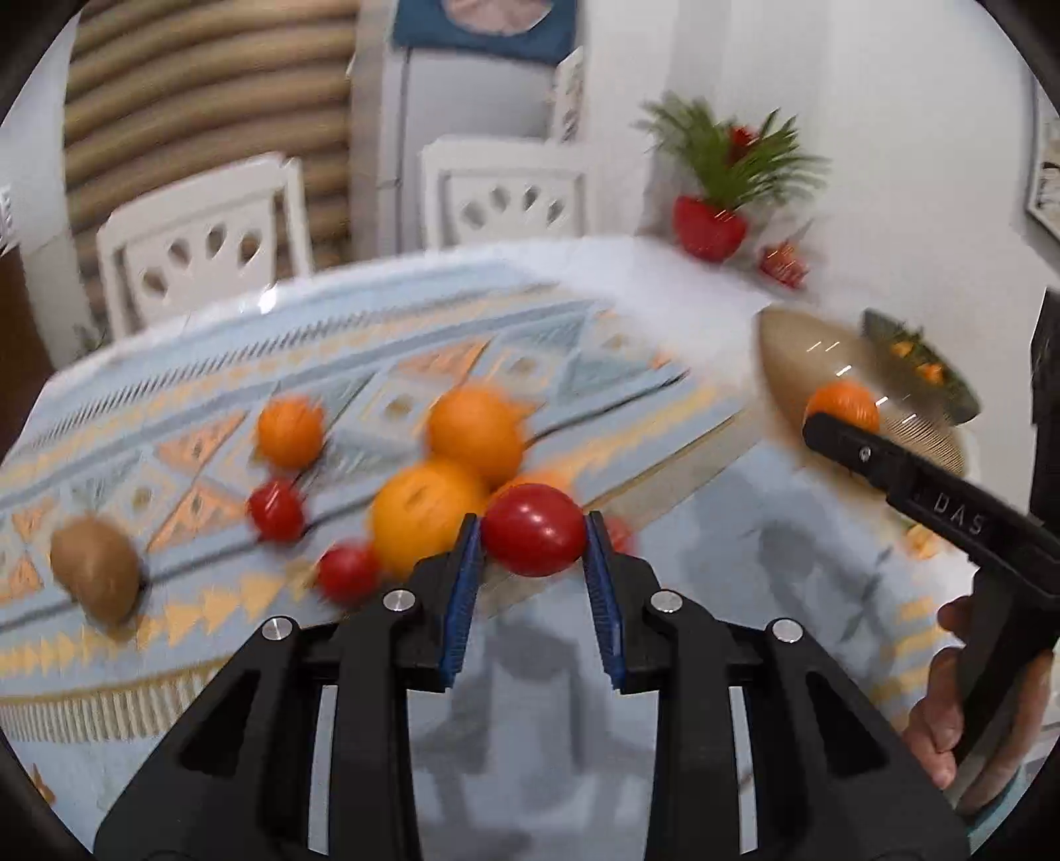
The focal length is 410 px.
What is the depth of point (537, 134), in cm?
101.4
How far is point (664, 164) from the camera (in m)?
0.681
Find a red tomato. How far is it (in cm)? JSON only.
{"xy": [531, 527], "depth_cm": 10.8}
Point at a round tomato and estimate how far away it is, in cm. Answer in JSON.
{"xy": [348, 572], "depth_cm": 15.9}
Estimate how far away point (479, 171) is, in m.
0.607
